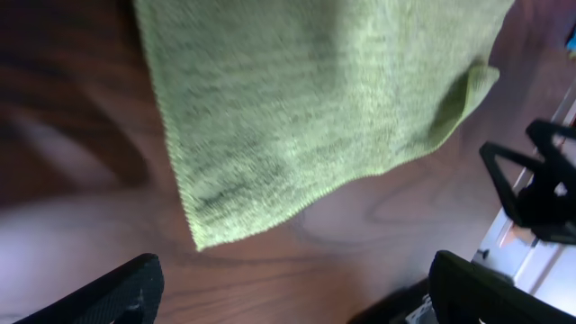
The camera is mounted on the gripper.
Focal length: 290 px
my fingertips and the cloth @ (315, 90): how far apart?
Answer: ~88 millimeters
